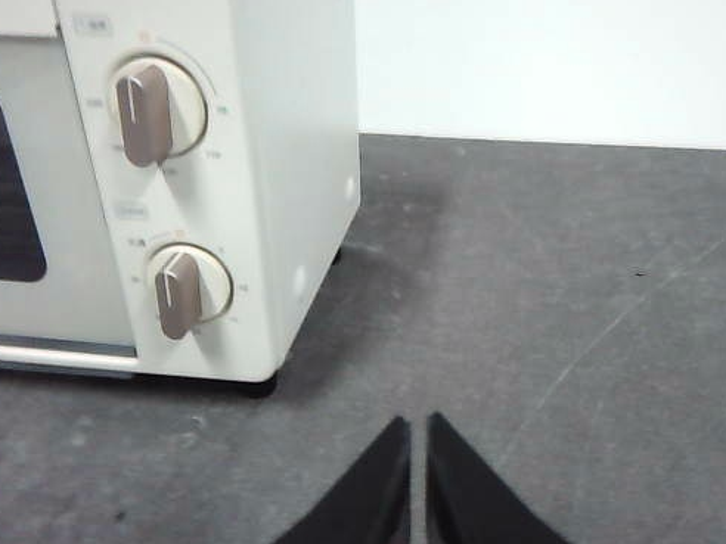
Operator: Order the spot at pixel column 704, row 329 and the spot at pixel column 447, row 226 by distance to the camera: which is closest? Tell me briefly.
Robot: The spot at pixel column 704, row 329 is in front.
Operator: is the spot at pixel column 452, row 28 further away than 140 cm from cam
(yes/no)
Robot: No
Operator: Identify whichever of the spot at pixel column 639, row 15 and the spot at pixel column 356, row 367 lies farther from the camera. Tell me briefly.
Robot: The spot at pixel column 639, row 15 is deeper.
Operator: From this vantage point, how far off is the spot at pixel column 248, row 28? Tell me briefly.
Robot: Roughly 24.1 cm from the viewpoint.
